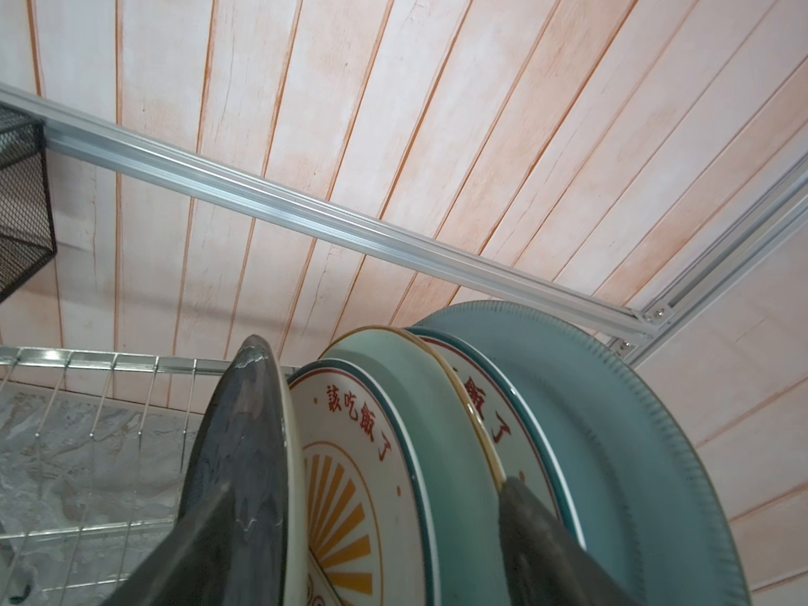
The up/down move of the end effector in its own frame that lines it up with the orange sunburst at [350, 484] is 2 inches down.
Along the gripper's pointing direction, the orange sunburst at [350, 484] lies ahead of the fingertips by 2 inches.
